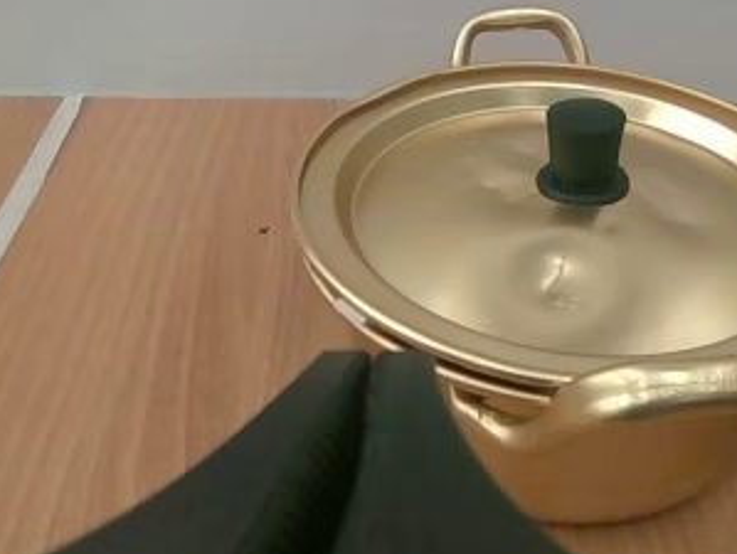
From the camera, how far is the black knob at (582, 156)?
Answer: 0.266 metres
pixel (210, 131) or pixel (195, 400) nearer to camera
Answer: pixel (195, 400)
Distance from camera to pixel (400, 262): does it exceed 0.5 metres? Answer yes or no.
Answer: no
